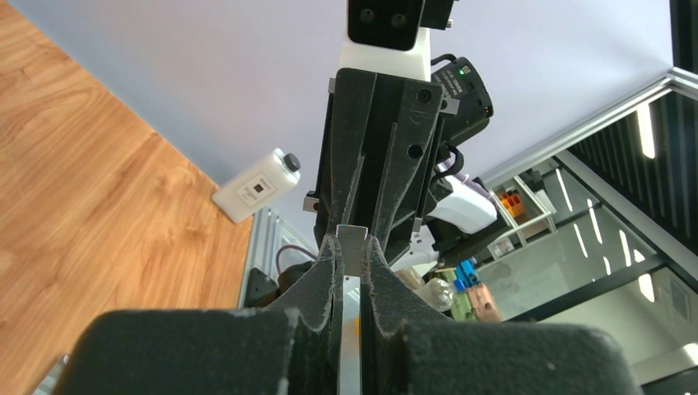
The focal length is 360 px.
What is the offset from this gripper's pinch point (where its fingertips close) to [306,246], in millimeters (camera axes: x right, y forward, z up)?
(-126, 784, -102)

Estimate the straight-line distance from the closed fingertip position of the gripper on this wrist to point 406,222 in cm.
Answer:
7.4

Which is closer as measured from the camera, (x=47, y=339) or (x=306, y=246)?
(x=47, y=339)

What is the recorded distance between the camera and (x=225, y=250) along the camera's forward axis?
0.648 metres

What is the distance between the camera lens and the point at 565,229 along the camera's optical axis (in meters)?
4.038

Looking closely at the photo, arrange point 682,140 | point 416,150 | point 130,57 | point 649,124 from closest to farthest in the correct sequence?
point 416,150, point 130,57, point 682,140, point 649,124

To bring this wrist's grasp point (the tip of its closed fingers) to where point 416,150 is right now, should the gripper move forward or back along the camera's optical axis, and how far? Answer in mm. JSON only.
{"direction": "forward", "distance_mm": 45}

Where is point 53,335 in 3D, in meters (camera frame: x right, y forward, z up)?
(-0.302, 0.353, -0.135)

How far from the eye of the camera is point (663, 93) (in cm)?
80.2

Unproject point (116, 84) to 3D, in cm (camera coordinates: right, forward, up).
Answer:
(-44.0, 64.8, 21.5)

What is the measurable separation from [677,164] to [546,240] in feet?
4.761

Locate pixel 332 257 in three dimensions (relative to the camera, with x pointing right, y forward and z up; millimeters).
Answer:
(-7, 113, -18)

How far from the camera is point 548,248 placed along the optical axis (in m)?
4.014

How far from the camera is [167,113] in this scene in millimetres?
695

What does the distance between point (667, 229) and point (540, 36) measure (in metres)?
3.897

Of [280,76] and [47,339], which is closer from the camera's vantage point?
[47,339]

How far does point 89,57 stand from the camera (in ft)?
2.014

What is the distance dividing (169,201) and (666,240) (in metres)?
4.417

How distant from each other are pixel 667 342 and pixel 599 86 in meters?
3.719

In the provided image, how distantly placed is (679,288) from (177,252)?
4362 millimetres

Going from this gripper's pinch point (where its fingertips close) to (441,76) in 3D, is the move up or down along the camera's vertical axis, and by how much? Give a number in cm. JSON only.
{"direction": "up", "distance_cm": 11.7}

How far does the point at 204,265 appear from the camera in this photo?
58.2cm

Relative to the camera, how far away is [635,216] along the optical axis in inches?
144.31

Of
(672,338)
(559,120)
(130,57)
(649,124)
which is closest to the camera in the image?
(130,57)

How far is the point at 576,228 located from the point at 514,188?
2.618 feet

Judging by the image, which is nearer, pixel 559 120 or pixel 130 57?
pixel 130 57

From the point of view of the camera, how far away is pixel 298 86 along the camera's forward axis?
2.301 feet
